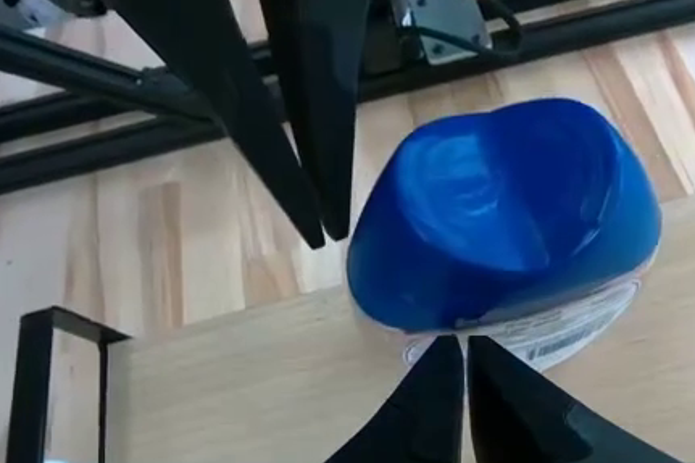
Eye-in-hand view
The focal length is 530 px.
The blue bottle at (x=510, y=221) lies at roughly 9.7 centimeters from the camera.
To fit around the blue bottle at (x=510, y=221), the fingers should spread 4.1 centimeters.
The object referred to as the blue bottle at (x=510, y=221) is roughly 6.1 centimeters long.
